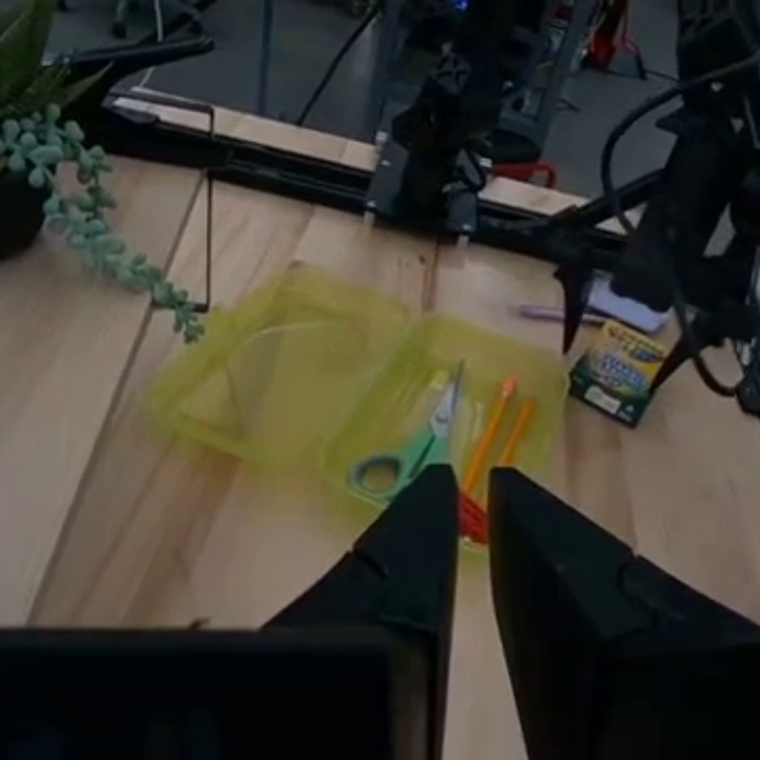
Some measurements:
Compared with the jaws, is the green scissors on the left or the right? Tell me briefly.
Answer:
Left!
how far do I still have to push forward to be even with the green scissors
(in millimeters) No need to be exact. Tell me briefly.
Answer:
Around 361 millimeters to go.
